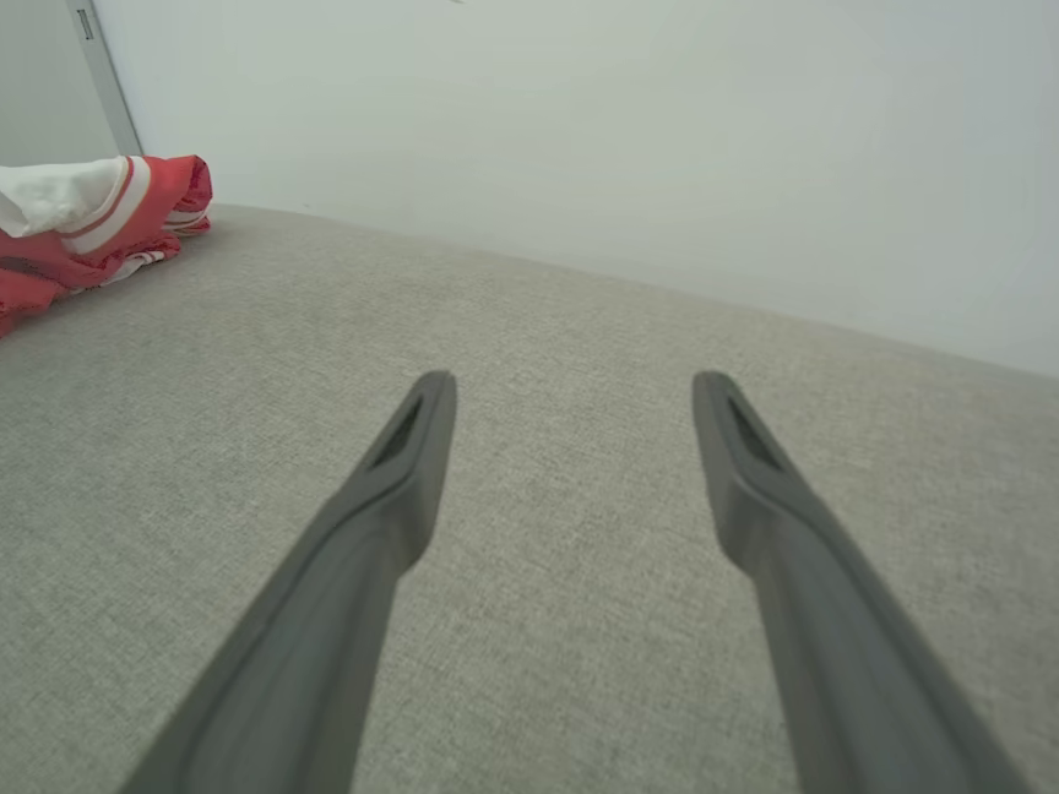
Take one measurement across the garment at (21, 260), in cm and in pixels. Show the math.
Physical size ≈ 7.6 cm
Edge pixels: (2, 168), (33, 312)
Apparent size = √((33 - 2)² + (312 - 168)²) = 147 px
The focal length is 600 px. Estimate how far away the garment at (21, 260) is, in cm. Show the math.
Distance = focal length × physical size / apparent size = 600 × 7.6 / 147 = 31.0 cm
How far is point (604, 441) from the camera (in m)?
0.234
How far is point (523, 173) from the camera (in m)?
0.569
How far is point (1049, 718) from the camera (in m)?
0.144
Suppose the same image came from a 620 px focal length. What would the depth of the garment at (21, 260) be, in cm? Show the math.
Distance = focal length × physical size / apparent size = 620 × 7.6 / 147 = 32.1 cm
